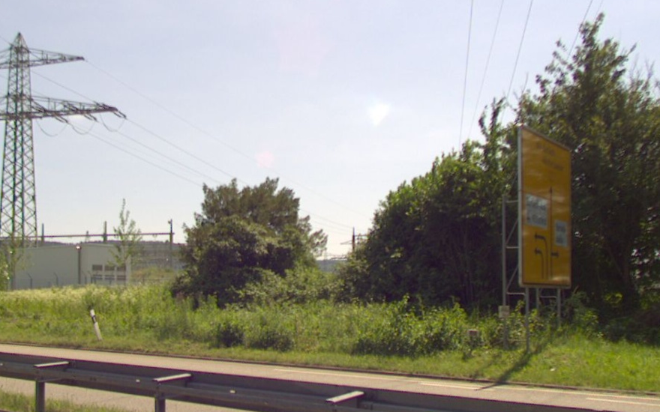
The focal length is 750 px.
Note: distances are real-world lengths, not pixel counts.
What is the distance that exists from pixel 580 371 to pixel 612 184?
1120cm

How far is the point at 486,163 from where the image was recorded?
2652 centimetres

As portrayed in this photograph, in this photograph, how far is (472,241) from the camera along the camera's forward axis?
2767 cm

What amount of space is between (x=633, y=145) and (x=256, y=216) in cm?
1640

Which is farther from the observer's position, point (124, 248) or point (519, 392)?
point (124, 248)

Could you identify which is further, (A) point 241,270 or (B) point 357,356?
(A) point 241,270

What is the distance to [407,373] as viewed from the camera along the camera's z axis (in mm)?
16113

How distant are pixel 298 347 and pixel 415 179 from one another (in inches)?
428

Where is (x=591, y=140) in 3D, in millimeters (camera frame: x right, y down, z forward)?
(7315, -1748, 23013)

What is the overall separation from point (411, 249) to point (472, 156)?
4.52 metres

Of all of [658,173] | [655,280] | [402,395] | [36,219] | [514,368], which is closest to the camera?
[402,395]

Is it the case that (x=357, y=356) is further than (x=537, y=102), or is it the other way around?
(x=537, y=102)

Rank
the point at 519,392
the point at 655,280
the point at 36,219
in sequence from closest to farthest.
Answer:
the point at 519,392 → the point at 655,280 → the point at 36,219

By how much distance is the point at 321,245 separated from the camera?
3682cm

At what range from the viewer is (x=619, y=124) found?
73.6ft

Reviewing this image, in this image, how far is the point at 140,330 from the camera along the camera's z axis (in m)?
23.3

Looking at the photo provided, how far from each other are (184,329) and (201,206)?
598 inches

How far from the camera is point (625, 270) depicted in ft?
82.7

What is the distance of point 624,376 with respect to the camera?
14.6 metres

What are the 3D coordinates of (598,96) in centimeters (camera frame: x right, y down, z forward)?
(798, -317, 2464)

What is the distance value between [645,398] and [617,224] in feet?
39.1

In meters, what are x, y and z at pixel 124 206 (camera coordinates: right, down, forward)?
(-10.35, -0.03, 36.73)

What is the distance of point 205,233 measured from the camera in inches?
1295
